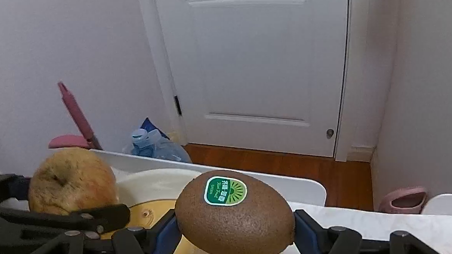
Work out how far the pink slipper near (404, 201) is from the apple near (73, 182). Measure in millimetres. roughly 671 millimetres
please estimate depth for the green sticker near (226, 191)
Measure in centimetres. roughly 12.8 centimetres
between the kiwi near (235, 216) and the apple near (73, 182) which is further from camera the apple
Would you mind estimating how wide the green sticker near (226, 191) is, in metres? roughly 0.019 metres
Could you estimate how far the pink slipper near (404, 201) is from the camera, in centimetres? roughly 58.9 centimetres
